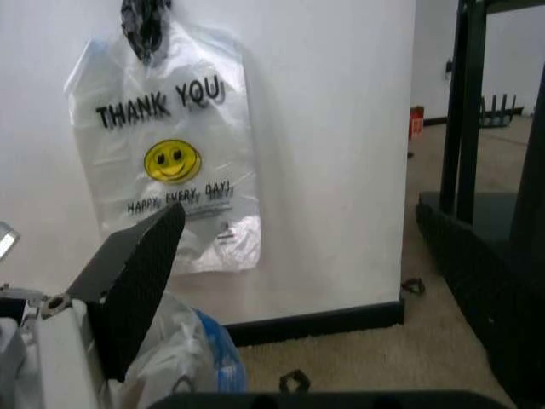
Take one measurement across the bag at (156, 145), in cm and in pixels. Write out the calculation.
Real size ≈ 33.2 cm
Opposite edges: (80, 154), (251, 134)
Size in the image = √((251 − 80)² + (154 − 134)²) = 172 px
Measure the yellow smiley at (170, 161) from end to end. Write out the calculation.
Real size ≈ 11.4 cm
Opposite edges: (144, 161), (201, 161)
Size in the image = 201 − 144 = 57 px
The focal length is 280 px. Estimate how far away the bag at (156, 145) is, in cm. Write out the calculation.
Depth = focal length × real size ÷ size in the image = 280 × 33.2 ÷ 172 = 54.0 cm
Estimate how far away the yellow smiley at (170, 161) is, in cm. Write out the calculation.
Depth = focal length × real size ÷ size in the image = 280 × 11.4 ÷ 57 = 56.0 cm
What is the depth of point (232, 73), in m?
0.498
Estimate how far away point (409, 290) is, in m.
0.799
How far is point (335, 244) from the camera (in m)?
0.643
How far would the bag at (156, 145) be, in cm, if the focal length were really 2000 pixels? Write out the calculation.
Depth = focal length × real size ÷ size in the image = 2000 × 33.2 ÷ 172 = 386.0 cm
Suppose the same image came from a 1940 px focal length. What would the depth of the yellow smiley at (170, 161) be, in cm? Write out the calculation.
Depth = focal length × real size ÷ size in the image = 1940 × 11.4 ÷ 57 = 388.0 cm
